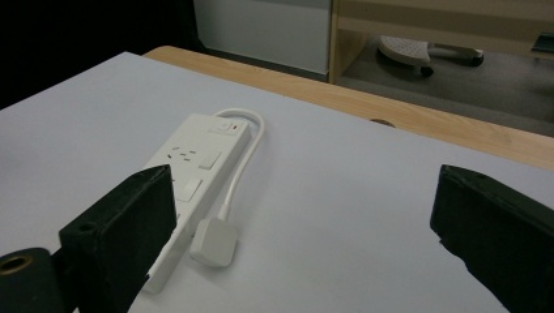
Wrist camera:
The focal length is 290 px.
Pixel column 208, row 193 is 1.8 cm above the table.
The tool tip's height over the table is 15.7 cm.
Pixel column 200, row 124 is 2.4 cm above the table.
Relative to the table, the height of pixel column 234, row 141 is 2.5 cm.
